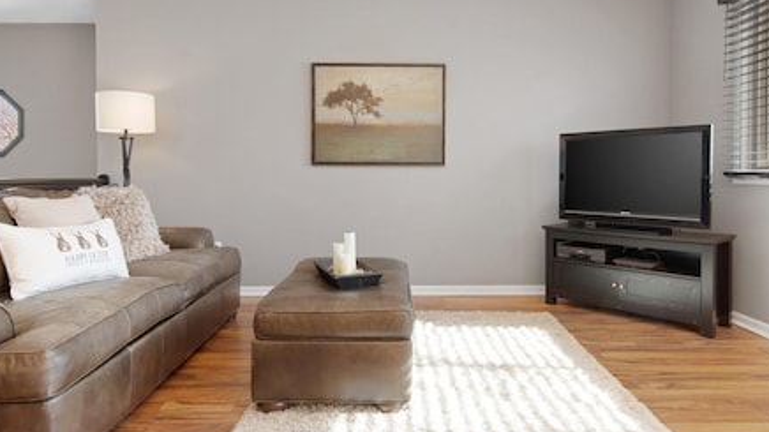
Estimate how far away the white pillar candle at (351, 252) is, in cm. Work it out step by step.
Opposite edges: (349, 231), (351, 273)
True size ≈ 19.2 cm
Size in the image = √((351 - 349)² + (273 - 231)²) = 42 px
Focal length ≈ 470 px
Depth = focal length × true size / size in the image = 470 × 19.2 / 42 = 214.9 cm
